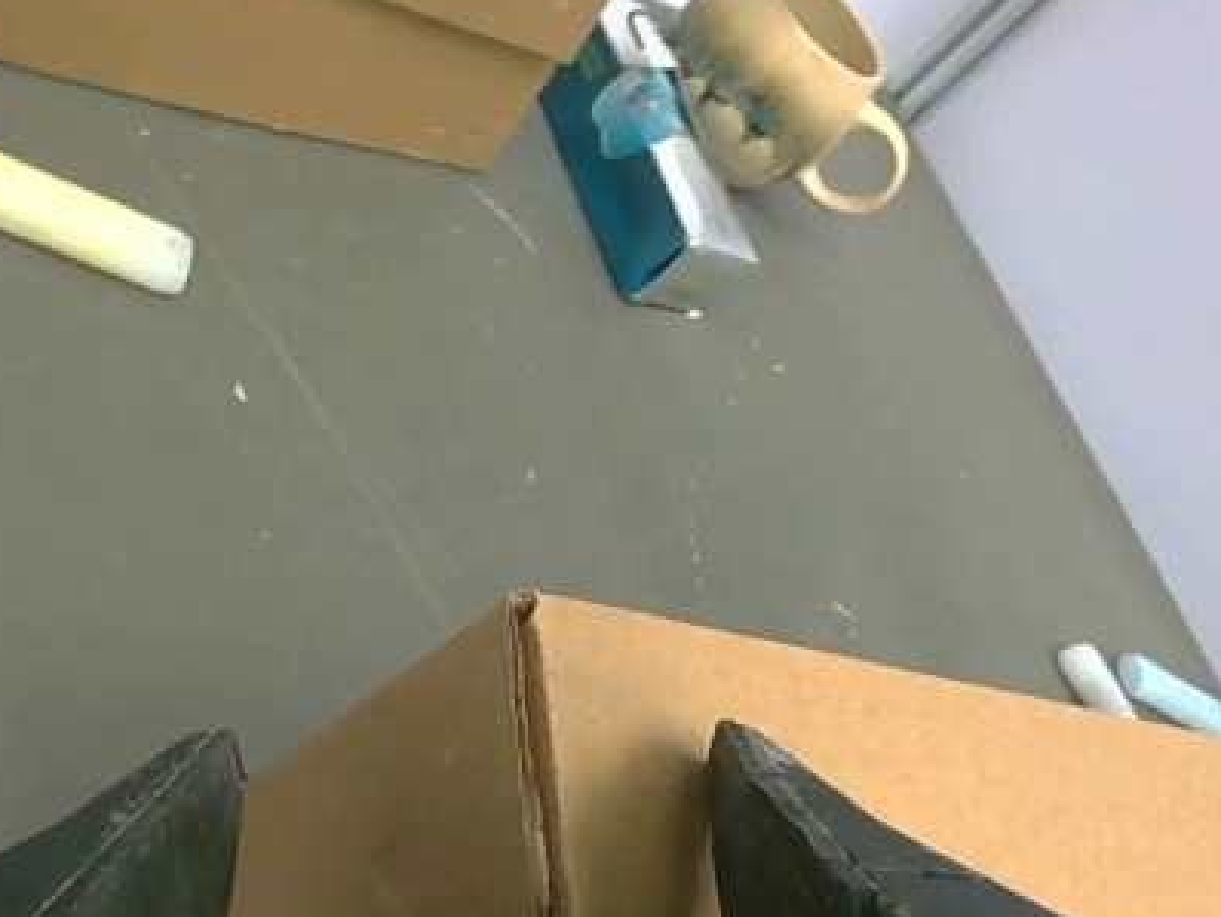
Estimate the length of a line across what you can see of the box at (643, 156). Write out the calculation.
True size ~ 5.6 cm
Endpoints: (576, 184), (695, 135)
Apparent size = sqrt((695 - 576)**2 + (184 - 135)**2) = 129 px
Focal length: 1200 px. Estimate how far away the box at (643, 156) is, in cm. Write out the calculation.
Depth = focal length * true size / apparent size = 1200 * 5.6 / 129 = 52.1 cm
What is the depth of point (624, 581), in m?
0.441
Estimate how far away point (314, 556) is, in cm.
36.6
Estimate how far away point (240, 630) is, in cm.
34.0
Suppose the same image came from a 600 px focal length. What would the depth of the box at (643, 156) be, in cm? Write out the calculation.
Depth = focal length * true size / apparent size = 600 * 5.6 / 129 = 26.0 cm
